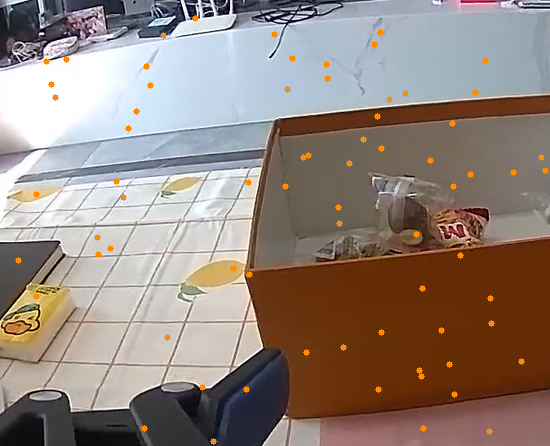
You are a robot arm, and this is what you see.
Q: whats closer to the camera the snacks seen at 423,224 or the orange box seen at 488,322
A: The orange box.
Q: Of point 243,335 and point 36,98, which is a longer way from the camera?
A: Point 36,98.
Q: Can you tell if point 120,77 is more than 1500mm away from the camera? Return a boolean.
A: True
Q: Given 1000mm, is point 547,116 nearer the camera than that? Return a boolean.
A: True
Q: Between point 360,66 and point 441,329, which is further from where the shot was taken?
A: Point 360,66.
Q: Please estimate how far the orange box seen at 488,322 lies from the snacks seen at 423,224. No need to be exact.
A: About 112mm.
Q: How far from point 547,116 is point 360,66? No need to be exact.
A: About 1342mm.
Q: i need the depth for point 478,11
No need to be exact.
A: About 1619mm.
